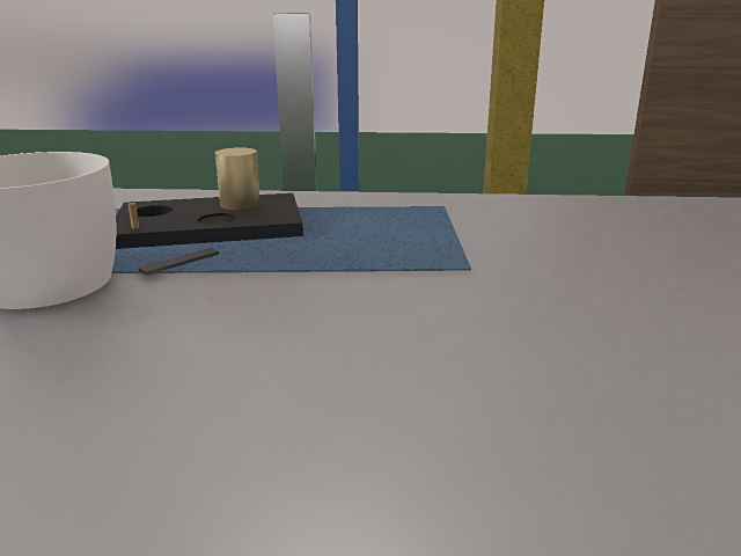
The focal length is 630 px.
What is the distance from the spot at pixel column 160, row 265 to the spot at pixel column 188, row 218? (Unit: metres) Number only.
0.114

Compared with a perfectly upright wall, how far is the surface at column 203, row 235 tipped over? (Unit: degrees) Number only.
1

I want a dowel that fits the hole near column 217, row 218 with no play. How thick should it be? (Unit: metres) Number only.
0.043

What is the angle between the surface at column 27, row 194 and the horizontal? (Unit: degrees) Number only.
90

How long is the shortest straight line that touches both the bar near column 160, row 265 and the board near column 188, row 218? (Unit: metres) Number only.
0.026

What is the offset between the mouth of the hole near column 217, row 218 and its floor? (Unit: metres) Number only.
0.003

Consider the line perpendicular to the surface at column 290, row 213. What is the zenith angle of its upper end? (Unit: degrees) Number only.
0

